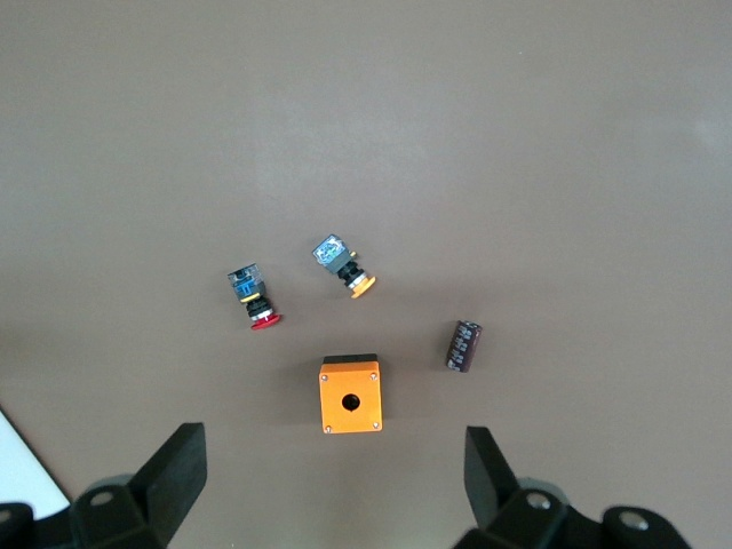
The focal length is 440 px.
Input: How far does the hand need to go straight ahead to be even with the orange box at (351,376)? Report lengths in m. Reply in plain English.
Output: Still 0.355 m.
